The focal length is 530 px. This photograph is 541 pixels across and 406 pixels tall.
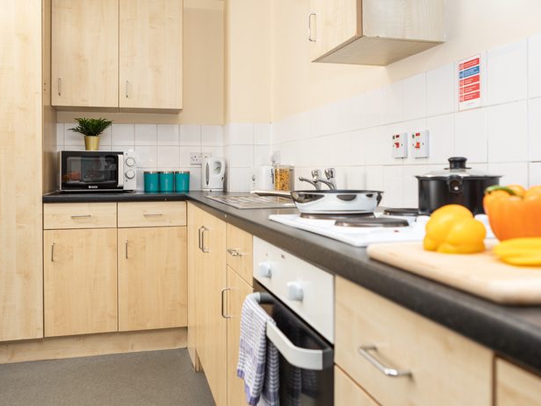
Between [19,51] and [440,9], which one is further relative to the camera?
[19,51]

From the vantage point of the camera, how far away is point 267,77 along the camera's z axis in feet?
11.9

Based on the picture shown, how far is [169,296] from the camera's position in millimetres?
3149

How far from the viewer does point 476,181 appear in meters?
1.25

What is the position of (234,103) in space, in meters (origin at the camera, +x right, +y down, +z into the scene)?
(-0.24, -0.67, 3.58)

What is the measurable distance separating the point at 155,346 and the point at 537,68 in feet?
8.62

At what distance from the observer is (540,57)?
1276 millimetres

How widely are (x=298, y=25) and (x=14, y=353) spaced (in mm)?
2446

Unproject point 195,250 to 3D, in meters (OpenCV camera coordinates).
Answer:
(-0.39, 0.25, 2.75)

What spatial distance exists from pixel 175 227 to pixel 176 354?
737 millimetres

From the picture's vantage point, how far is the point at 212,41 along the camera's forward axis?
12.4 ft

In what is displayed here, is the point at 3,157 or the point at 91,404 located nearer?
the point at 91,404

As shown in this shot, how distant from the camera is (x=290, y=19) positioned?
3.16 meters

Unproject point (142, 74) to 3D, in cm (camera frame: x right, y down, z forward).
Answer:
(-81, -81, 337)

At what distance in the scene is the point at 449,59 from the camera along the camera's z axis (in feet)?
5.38

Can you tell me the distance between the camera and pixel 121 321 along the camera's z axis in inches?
122

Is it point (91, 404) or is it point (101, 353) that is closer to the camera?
point (91, 404)

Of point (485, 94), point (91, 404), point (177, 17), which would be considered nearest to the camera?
point (485, 94)

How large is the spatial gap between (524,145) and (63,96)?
2.74m

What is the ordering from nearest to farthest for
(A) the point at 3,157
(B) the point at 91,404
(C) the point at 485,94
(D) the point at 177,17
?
(C) the point at 485,94 → (B) the point at 91,404 → (A) the point at 3,157 → (D) the point at 177,17

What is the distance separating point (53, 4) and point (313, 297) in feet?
9.63

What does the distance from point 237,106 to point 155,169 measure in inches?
28.7

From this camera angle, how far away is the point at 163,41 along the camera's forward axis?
11.2ft
